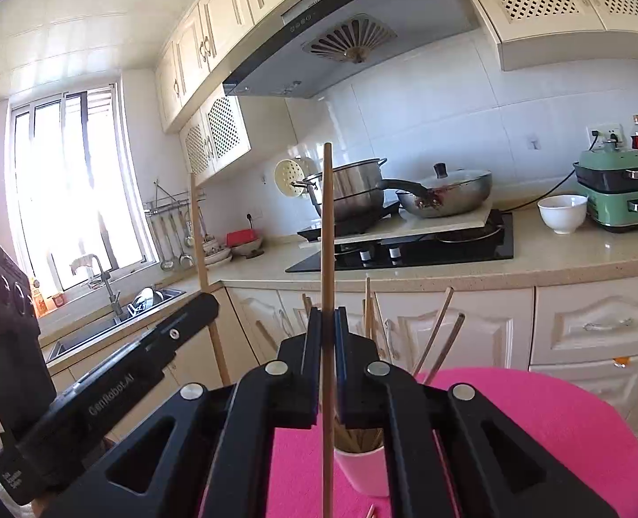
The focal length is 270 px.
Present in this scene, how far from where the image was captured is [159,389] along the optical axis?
0.921m

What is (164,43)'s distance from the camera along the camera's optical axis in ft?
3.701

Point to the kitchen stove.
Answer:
(415, 244)

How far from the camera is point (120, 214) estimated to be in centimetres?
135.3

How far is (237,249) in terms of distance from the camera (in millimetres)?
1639

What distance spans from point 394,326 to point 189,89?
1.448 meters

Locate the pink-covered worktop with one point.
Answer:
[548,430]

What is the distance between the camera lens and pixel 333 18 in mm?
533

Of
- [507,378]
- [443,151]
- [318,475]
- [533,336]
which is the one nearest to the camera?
[318,475]

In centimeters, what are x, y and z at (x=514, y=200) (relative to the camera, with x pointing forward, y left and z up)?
(80.1, -71.9, 20.9)

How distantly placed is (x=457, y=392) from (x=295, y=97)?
135.6 centimetres

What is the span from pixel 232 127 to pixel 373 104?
66.7 centimetres

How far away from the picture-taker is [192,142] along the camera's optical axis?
57.27 inches

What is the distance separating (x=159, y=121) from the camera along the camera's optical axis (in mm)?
1429

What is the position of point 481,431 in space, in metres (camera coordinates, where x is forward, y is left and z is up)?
(0.049, -0.040, -0.044)

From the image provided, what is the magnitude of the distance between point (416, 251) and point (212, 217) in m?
1.422

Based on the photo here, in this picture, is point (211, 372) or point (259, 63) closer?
point (259, 63)

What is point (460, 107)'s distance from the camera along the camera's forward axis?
2.627ft

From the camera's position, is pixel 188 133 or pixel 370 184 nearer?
pixel 370 184
